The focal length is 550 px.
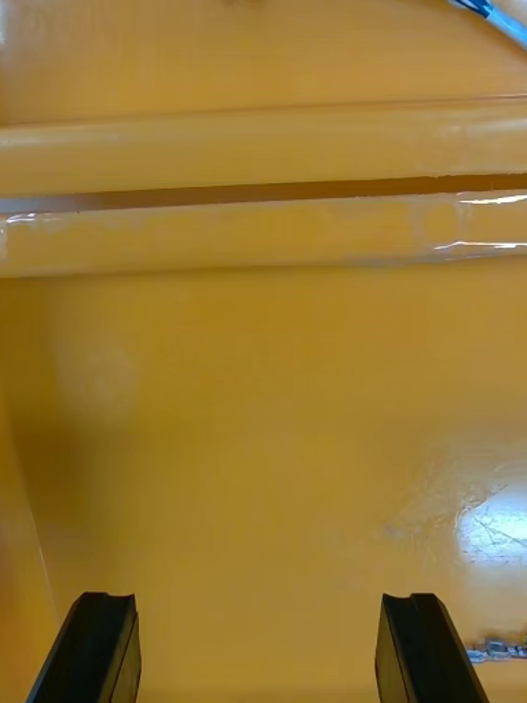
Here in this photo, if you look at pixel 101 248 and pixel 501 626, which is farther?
pixel 501 626

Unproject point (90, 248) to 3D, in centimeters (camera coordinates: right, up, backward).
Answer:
(-4.1, 2.5, -12.9)

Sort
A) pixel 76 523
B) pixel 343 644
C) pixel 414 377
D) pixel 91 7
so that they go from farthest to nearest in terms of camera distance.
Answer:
1. pixel 343 644
2. pixel 76 523
3. pixel 414 377
4. pixel 91 7

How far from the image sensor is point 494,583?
24.3 cm

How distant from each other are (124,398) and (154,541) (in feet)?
0.229

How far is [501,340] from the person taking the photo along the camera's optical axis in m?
0.203

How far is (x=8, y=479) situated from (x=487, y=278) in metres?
0.204

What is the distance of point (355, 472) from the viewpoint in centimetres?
22.4

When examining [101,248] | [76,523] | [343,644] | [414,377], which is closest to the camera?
[101,248]

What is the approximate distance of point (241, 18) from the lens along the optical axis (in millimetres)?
167

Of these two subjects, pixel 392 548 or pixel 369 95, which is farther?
pixel 392 548

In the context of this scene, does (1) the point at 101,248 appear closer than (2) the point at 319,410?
Yes

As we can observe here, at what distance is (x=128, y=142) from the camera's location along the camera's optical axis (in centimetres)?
12.0

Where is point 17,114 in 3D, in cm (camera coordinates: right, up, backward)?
(-8.2, 7.9, -17.9)

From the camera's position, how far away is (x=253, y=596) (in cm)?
24.8

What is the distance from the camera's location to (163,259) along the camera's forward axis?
0.132 m

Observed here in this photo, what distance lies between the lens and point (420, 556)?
23.9cm

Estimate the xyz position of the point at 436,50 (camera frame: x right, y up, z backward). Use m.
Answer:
(0.055, 0.095, -0.169)

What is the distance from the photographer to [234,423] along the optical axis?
0.218m

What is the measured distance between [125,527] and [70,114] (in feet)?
0.546

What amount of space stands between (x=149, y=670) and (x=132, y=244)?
0.230 metres

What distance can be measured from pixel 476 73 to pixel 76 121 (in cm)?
13.1

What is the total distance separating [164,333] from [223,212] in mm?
87
